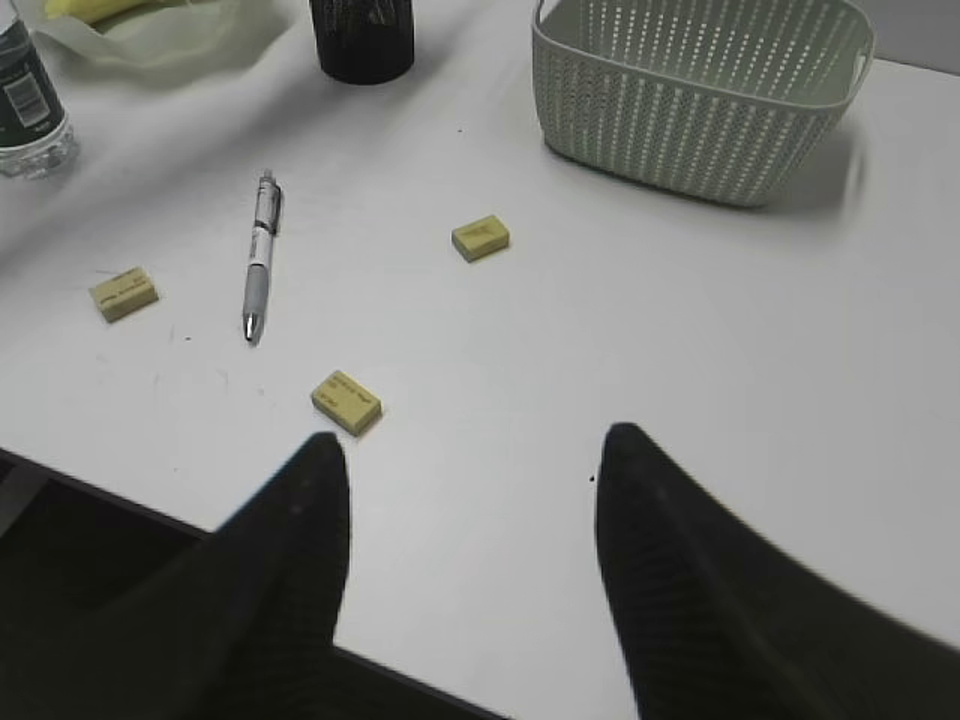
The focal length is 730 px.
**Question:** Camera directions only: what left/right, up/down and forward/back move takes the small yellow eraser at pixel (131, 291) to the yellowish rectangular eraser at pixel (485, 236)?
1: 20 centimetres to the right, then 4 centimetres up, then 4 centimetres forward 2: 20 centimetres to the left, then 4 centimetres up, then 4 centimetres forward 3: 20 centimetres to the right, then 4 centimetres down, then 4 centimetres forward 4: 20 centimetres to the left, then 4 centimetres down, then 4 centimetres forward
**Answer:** 1

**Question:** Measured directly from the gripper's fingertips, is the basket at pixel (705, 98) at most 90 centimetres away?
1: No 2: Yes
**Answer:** 2

